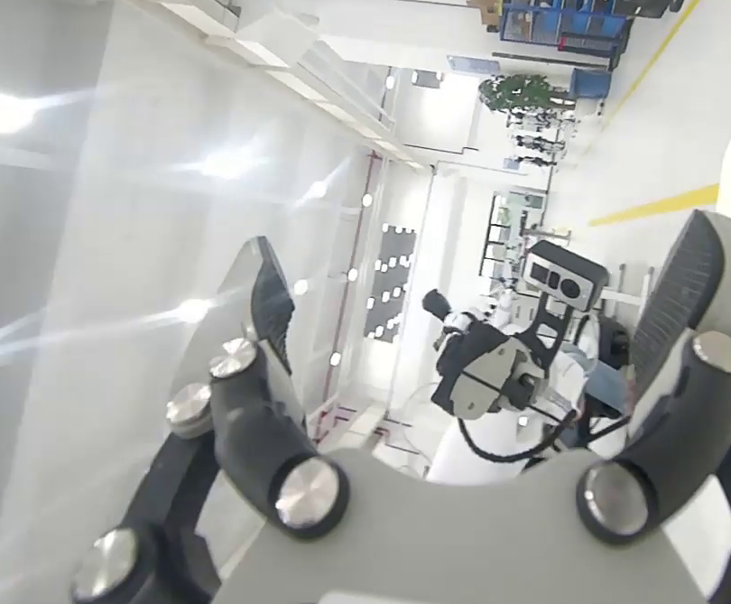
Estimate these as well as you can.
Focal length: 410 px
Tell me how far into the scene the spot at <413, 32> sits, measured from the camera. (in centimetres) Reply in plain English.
Looking through the camera, the spot at <413, 32> is about 463 centimetres away.
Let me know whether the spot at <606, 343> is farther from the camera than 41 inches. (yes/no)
yes
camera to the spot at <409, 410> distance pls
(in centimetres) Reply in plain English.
Along the camera's viewing axis, the spot at <409, 410> is 752 centimetres out.
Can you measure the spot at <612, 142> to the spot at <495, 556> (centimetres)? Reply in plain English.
The estimated distance from the spot at <495, 556> to the spot at <612, 142> is 492 centimetres.
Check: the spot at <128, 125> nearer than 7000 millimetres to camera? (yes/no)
yes
